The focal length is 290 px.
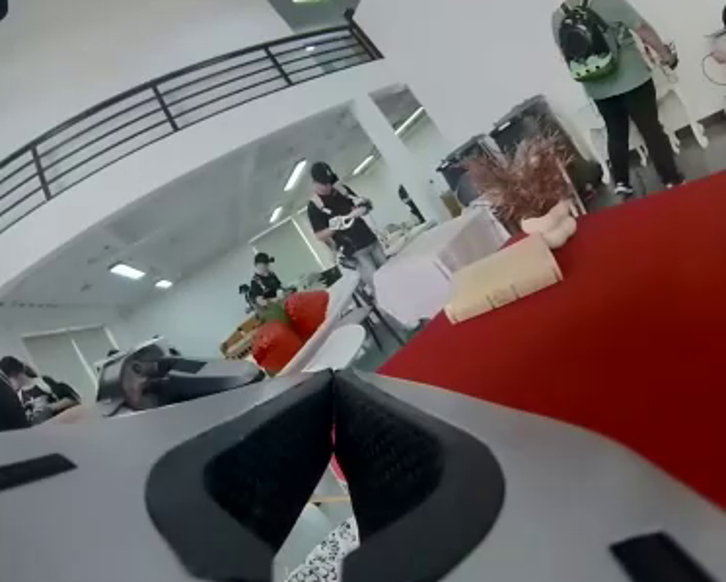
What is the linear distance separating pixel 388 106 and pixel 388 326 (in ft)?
10.512

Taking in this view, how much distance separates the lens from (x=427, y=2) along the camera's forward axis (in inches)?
92.23

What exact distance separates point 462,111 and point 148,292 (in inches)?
225.97

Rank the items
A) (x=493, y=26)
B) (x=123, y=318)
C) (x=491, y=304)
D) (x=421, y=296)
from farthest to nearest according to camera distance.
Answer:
(x=123, y=318) → (x=493, y=26) → (x=421, y=296) → (x=491, y=304)

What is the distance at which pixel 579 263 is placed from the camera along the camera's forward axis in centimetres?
46.4

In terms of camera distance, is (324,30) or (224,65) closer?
(224,65)

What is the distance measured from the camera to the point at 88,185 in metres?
1.935

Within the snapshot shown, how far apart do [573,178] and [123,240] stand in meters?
4.856

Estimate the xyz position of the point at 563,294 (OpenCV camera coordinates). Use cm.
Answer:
(31.9, 1.7, 43.0)

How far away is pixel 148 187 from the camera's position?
2201mm

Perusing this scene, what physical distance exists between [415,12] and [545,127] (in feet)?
7.053

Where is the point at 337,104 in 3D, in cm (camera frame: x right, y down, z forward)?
(-27.5, -220.4, 301.4)

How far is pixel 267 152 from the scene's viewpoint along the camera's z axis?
130.00 inches

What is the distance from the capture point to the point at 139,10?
196.6 cm

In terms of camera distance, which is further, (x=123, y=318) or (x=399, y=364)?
(x=123, y=318)

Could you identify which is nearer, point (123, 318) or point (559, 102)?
point (559, 102)

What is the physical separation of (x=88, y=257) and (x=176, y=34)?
2991 millimetres

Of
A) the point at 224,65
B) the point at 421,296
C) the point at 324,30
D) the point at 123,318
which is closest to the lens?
the point at 421,296

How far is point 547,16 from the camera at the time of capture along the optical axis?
1.691 m

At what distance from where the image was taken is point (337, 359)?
1.014m

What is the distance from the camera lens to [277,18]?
2810 mm

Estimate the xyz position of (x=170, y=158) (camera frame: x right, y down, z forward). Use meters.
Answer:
(-1.853, -1.210, 2.266)

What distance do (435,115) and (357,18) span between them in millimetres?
1925
